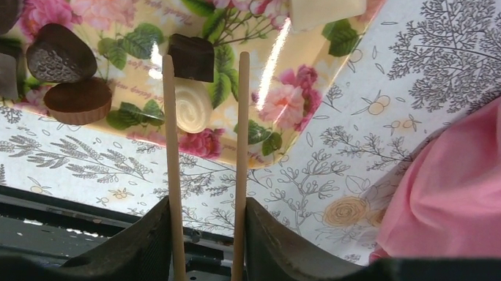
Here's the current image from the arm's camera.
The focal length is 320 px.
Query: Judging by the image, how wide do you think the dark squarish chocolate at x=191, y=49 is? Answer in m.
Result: Best guess: 0.023 metres.
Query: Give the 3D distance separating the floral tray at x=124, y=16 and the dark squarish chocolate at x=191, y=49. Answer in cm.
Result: My estimate is 3.9 centimetres.
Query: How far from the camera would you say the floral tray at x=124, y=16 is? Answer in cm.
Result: About 16.4 centimetres.
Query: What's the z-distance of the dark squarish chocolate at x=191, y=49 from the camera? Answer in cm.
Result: The depth is 16.3 centimetres.
